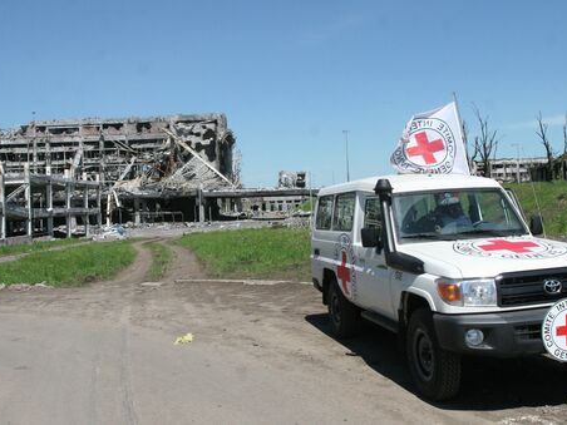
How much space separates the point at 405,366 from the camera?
7768mm

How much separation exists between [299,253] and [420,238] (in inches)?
599

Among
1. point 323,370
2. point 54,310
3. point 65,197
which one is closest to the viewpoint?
point 323,370

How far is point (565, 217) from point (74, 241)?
115 ft

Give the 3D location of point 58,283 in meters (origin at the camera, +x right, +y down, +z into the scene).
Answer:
(-6.66, 2.12, 20.07)

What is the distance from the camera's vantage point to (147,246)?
39.6 metres

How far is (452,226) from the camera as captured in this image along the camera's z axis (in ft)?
24.0

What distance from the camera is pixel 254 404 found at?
254 inches

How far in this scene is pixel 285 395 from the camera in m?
6.71

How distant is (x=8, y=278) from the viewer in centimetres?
2043

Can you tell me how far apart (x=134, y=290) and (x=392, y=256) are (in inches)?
468

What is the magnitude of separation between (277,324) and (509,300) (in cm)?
582

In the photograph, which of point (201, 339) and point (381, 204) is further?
point (201, 339)

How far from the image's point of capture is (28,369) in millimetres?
8486

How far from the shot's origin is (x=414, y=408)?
241 inches

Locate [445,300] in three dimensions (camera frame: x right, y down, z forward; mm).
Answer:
(1461, 790, 5913)

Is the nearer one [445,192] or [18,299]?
[445,192]

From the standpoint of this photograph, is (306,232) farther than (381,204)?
Yes

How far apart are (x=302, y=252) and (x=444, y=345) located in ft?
54.9

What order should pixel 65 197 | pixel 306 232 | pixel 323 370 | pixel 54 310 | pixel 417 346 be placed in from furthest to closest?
pixel 65 197, pixel 306 232, pixel 54 310, pixel 323 370, pixel 417 346

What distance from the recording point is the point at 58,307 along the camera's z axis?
1463cm

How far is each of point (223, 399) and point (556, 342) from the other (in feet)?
10.6

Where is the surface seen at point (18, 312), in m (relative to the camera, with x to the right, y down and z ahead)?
(-5.51, 2.09, 14.14)
